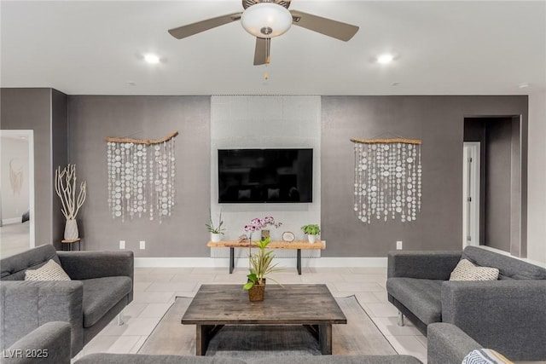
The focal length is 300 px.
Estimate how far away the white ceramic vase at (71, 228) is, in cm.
426.2
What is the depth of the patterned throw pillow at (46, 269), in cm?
232.4
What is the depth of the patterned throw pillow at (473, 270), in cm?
237.2
